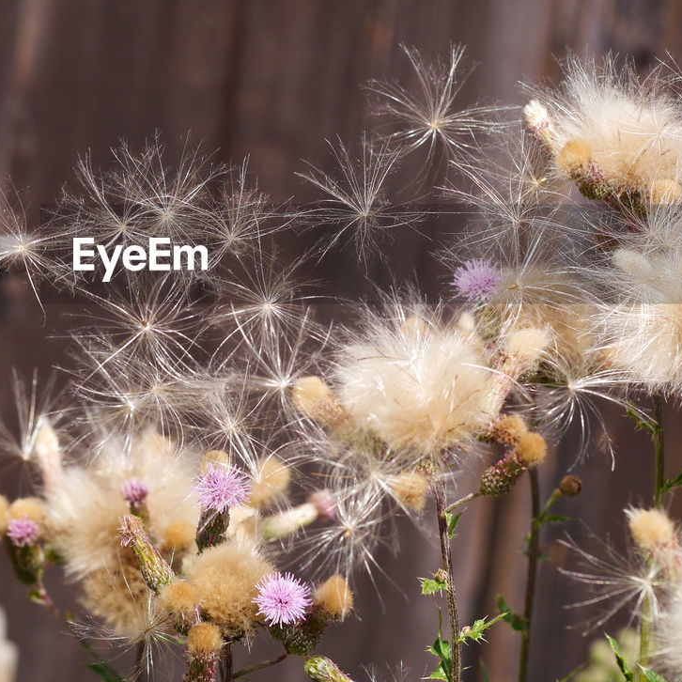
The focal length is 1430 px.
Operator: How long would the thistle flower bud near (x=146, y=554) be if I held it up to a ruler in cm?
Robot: 1.8 centimetres
